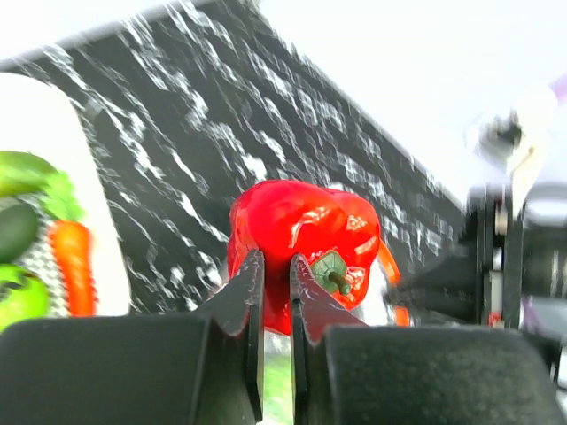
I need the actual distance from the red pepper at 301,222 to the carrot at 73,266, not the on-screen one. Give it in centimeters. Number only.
35.4

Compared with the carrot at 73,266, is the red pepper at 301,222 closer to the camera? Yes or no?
Yes.

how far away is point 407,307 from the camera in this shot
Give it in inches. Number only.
11.9

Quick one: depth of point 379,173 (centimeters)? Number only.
61.7

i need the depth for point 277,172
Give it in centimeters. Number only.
56.0

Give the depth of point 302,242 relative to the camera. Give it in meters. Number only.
0.144

